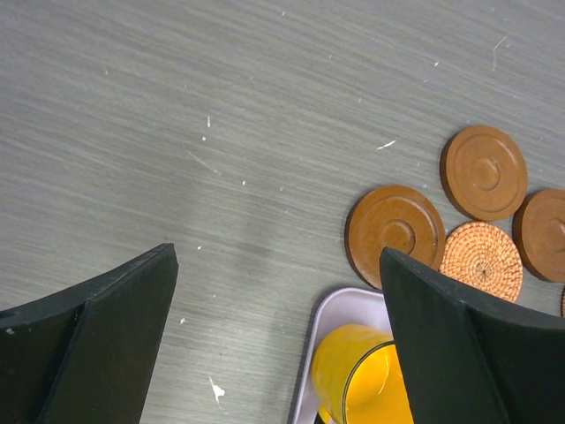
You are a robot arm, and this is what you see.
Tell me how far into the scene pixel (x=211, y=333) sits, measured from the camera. Its depth is about 30.5 centimeters.
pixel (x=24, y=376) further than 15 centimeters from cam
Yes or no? no
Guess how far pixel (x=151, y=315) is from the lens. It's 12.0 centimeters away.
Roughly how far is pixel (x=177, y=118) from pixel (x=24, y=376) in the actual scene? Close to 28.9 centimeters.
